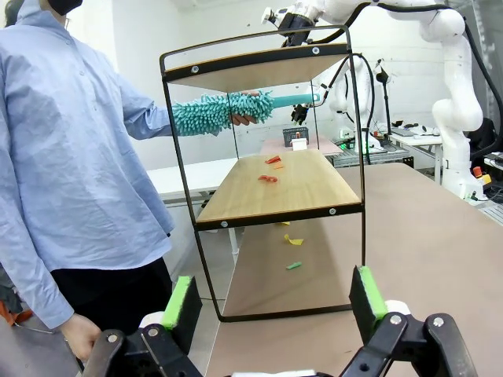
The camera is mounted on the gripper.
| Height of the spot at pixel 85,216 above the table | 15 cm |
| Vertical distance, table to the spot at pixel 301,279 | 0 cm |
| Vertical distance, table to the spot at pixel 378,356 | 21 cm |
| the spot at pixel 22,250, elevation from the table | 15 cm |
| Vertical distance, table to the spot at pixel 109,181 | 19 cm |
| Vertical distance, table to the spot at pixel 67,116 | 33 cm |
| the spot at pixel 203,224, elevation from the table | 15 cm |
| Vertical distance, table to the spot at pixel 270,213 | 16 cm |
